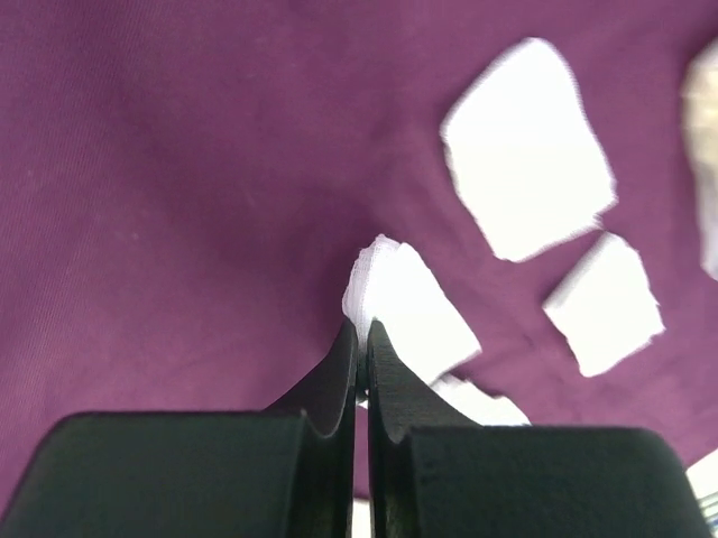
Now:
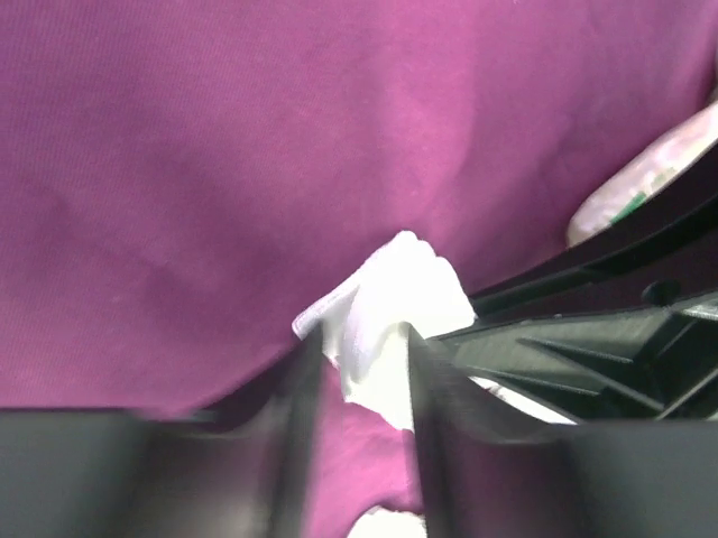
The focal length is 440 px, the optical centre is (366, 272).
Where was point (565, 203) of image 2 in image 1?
[686, 46]
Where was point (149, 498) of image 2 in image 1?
on the gripper
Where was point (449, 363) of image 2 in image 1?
on the gripper
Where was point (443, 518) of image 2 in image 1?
on the gripper
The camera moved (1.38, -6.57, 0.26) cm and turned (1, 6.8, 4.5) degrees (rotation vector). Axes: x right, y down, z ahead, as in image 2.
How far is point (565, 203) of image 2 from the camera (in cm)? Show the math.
Match in image 1: (686, 46)
Lens distortion: small
With the camera's turn undone = (686, 46) rotated by (-1, -6.8, -4.5) degrees = (594, 51)
Shift in y = 51 - 203 = -152 px
Pixels from centre = 51 - 272 = -221 px
Depth = (focal length * move down - pixels from centre * move ahead) / shift = (440 * (-6.57) - (-221) * 0.26) / (-152) = (-2890.8 - (-57.46)) / (-152) = -2833.34 / (-152) = 18.6 cm
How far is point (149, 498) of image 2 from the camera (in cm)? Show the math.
Match in image 1: it moves with the camera, so can't triangulate
Depth by eye ≈ 3.5 cm
